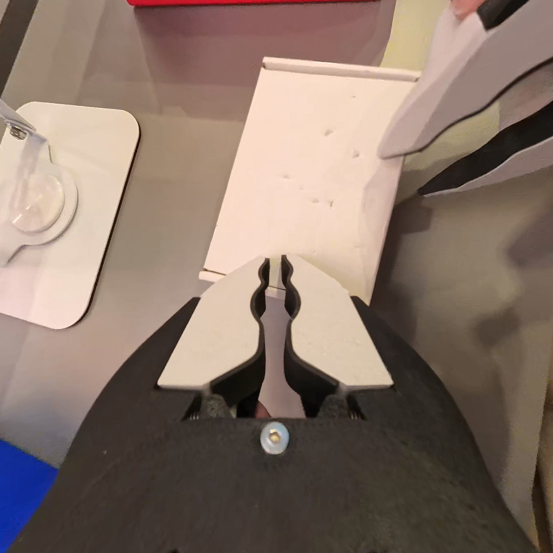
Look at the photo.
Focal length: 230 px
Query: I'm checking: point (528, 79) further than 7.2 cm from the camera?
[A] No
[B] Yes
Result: [B]
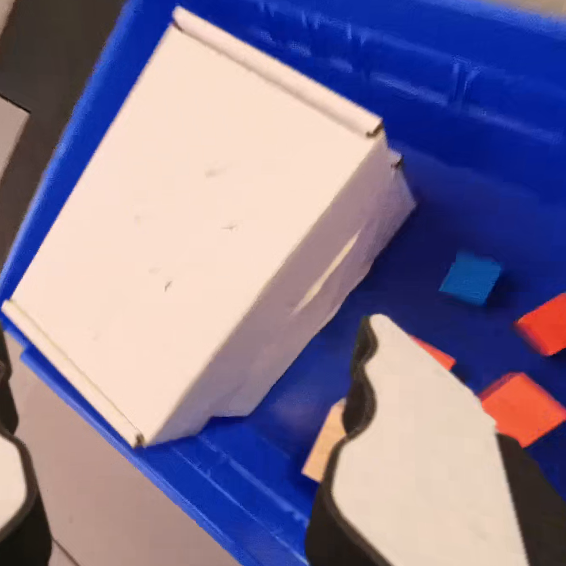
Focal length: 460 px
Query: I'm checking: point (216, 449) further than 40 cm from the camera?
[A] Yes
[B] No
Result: [B]
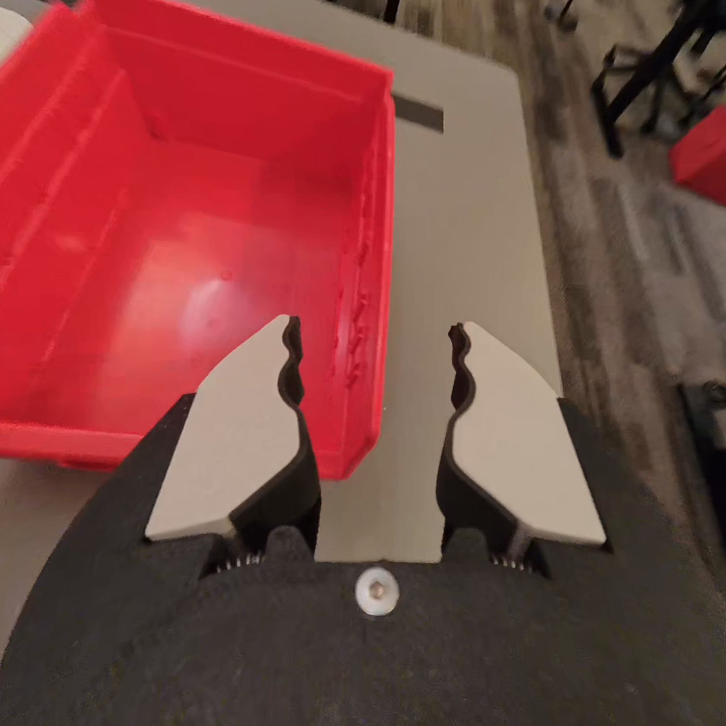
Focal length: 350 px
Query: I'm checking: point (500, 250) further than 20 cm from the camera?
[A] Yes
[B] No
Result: [A]
